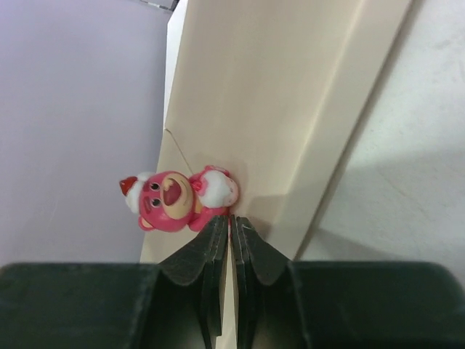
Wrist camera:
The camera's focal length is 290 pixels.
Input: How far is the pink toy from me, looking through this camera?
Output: about 15.8 cm
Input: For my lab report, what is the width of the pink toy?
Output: about 3.2 cm
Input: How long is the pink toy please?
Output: about 6.3 cm
